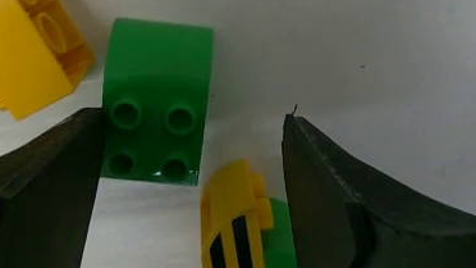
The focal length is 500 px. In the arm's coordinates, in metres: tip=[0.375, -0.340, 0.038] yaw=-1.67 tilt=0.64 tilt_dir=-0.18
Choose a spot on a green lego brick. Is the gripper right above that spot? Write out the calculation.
Green lego brick: pixel (160, 62)
Going straight down, the gripper lands at: (189, 123)
Gap right in the picture ~ -0.008 m
Gap up in the picture ~ 0.018 m
Picture right, in the arm's axes = (cos(yaw), sin(yaw)) = (cos(-1.67), sin(-1.67)) = (-0.099, -0.995)
Picture up, in the arm's axes = (-sin(yaw), cos(yaw)) = (0.995, -0.099)
Move = gap right * picture right + gap up * picture up = -0.008 * (-0.099, -0.995) + 0.018 * (0.995, -0.099) = (0.019, 0.006) m
New position = tip + move = (0.375, -0.340) + (0.019, 0.006) = (0.394, -0.334) m
Length of the move = sqrt(0.019**2 + 0.006**2) = 0.01992 m
Lined up (within 0.02 m)? 0.01992 < 0.02, so yes
